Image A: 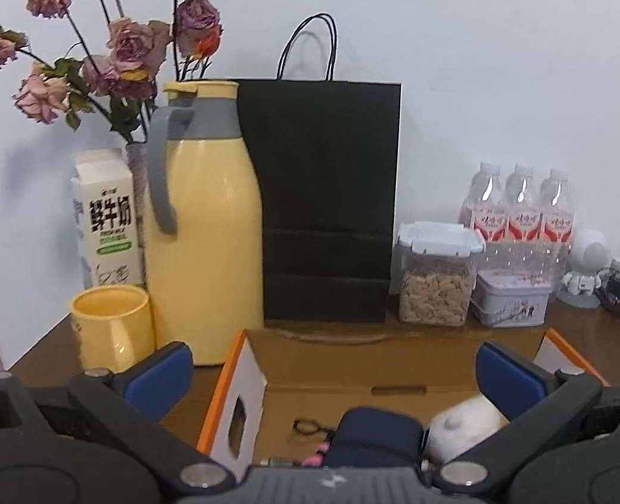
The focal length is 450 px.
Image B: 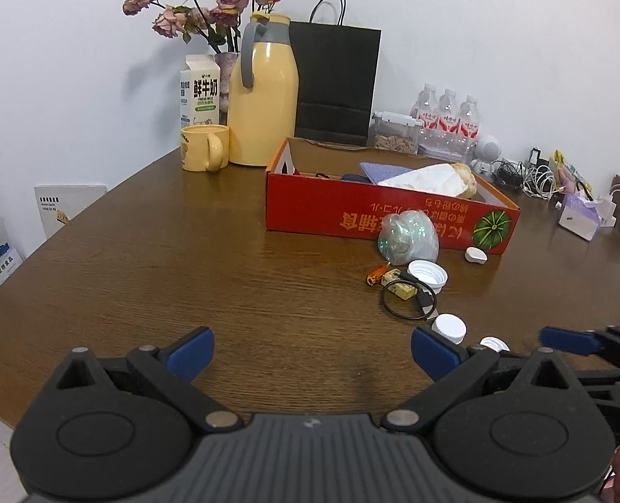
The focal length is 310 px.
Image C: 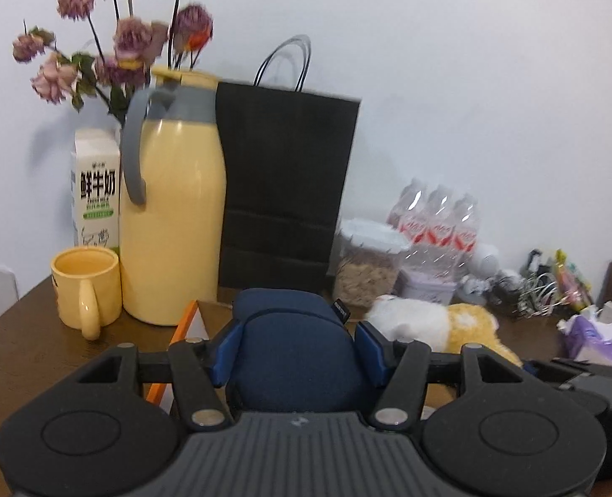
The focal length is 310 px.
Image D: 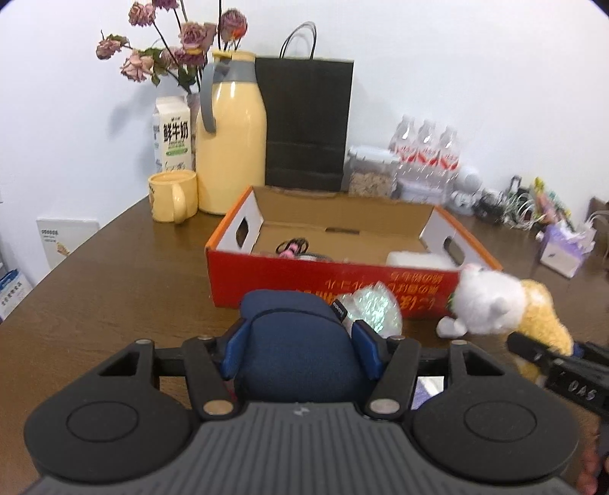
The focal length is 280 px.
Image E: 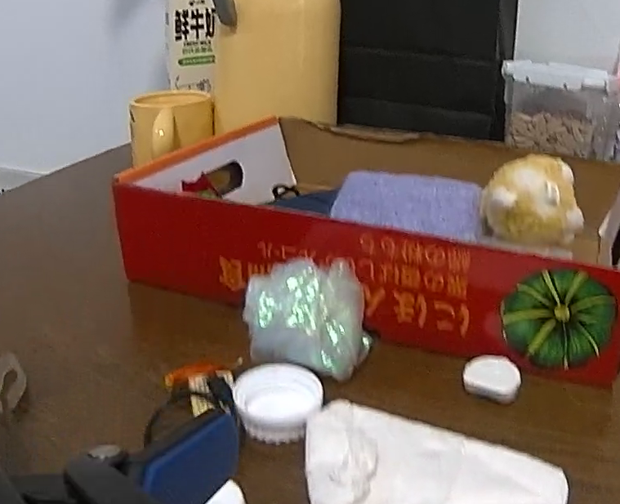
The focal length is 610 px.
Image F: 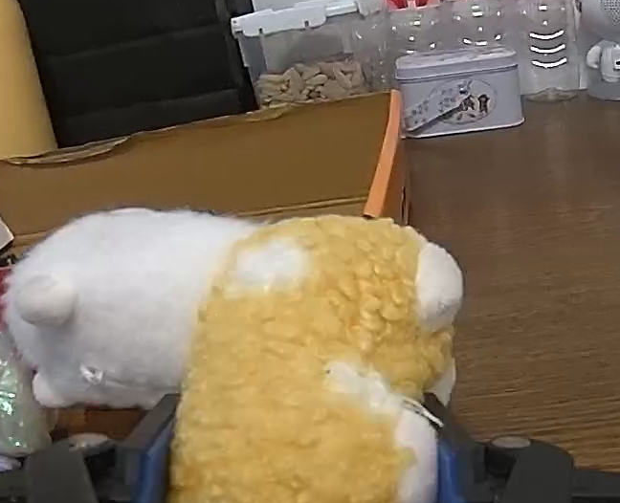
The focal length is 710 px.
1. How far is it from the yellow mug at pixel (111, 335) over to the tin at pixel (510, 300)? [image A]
roughly 51.3 cm
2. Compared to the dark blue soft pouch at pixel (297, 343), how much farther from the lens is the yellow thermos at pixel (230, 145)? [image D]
roughly 34.3 cm
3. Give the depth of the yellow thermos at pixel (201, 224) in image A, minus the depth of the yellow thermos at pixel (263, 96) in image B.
-7.0 cm
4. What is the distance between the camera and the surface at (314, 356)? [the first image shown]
roughly 43.7 cm
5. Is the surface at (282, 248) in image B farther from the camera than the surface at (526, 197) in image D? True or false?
false
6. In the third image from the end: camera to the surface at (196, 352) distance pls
roughly 8.7 cm
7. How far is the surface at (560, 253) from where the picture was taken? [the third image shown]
roughly 64.1 cm
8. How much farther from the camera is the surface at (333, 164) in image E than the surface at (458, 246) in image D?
19.0 cm
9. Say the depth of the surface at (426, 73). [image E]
roughly 67.2 cm
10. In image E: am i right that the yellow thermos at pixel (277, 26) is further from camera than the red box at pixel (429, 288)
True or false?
true
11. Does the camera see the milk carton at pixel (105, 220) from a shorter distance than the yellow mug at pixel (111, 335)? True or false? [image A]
false
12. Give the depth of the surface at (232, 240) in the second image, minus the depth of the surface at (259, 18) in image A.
-27.7 cm
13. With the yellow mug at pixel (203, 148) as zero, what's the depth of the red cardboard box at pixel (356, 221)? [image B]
roughly -16.0 cm
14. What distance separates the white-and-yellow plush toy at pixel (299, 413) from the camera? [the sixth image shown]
roughly 11.0 cm
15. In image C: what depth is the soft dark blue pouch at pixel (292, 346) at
roughly 12.4 cm
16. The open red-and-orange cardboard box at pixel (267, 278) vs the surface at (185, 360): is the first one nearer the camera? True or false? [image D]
false
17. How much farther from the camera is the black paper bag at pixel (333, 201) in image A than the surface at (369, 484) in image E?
36.1 cm
